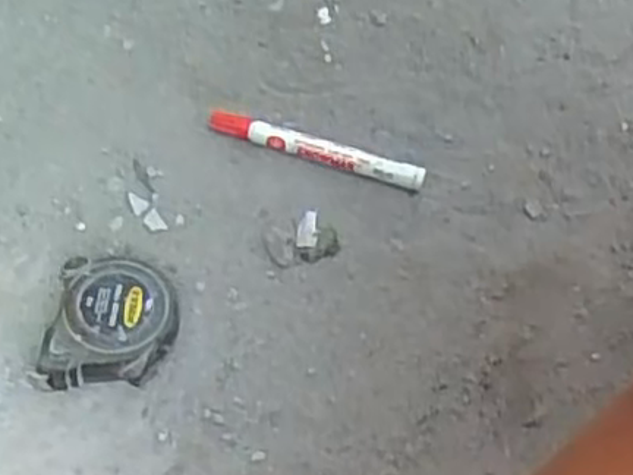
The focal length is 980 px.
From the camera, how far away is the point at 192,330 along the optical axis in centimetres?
59.4

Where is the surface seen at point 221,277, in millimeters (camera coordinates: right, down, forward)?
(-60, 26, 619)

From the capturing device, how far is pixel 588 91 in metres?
0.706

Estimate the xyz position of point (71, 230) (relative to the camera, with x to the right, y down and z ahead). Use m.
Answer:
(-0.157, -0.004, 0.619)

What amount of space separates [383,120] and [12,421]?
1.045ft

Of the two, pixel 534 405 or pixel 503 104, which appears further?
pixel 503 104

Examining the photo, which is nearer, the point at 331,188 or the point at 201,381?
the point at 201,381

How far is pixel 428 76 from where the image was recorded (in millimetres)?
704

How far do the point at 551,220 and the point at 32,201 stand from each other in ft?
1.127

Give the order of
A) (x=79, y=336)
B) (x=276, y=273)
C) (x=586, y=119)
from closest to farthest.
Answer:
(x=79, y=336)
(x=276, y=273)
(x=586, y=119)

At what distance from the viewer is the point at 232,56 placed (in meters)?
0.694

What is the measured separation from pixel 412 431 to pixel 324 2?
1.080 feet

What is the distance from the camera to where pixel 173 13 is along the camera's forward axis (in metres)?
0.709

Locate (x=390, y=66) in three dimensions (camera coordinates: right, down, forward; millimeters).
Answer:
(53, -123, 709)

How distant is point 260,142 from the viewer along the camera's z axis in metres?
0.666

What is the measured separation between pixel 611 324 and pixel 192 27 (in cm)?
35.4

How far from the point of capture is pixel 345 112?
686 millimetres

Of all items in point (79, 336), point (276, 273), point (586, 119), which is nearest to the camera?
point (79, 336)

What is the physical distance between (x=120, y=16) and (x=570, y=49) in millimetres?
330

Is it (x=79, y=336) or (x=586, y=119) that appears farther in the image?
(x=586, y=119)

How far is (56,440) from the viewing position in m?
0.551

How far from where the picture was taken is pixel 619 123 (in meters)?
0.695

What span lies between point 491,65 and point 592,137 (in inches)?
3.45
